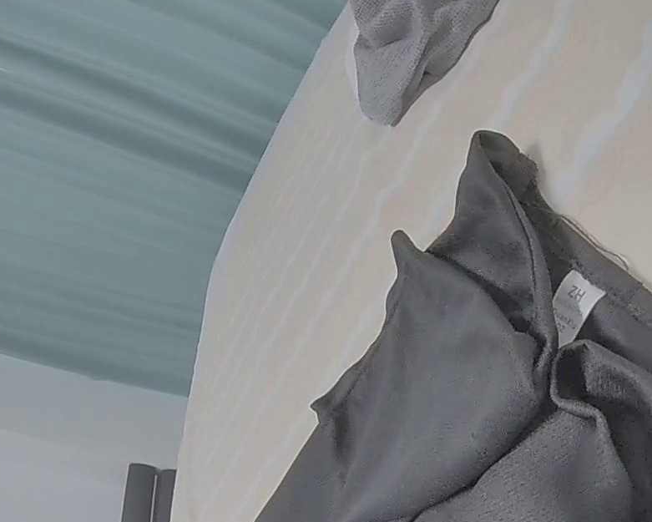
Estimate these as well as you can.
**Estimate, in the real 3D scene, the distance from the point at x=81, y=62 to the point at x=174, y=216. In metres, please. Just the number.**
0.70

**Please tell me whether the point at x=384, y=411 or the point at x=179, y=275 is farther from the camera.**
point at x=179, y=275

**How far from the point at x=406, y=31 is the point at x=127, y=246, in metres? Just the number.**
1.86

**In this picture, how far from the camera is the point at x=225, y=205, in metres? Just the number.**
1.82

